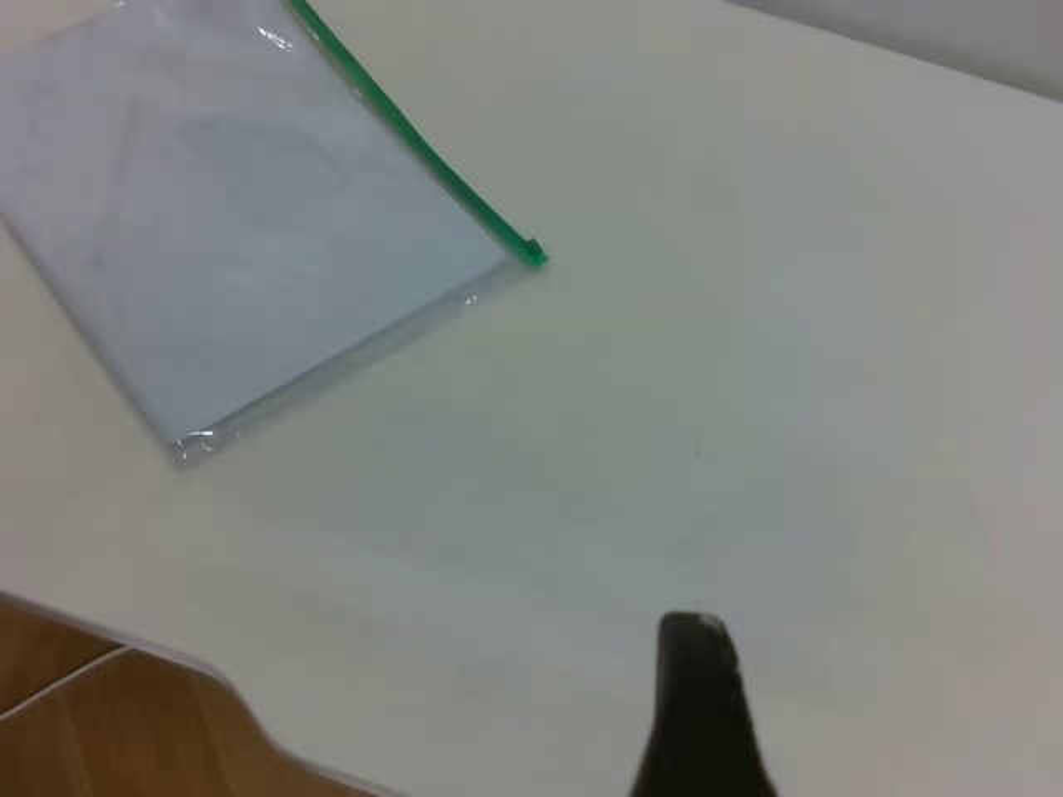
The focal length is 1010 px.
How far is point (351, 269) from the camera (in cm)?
58.0
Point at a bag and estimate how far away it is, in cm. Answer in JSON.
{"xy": [251, 233], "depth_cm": 58.5}
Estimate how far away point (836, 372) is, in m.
0.574
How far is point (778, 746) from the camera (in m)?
0.462
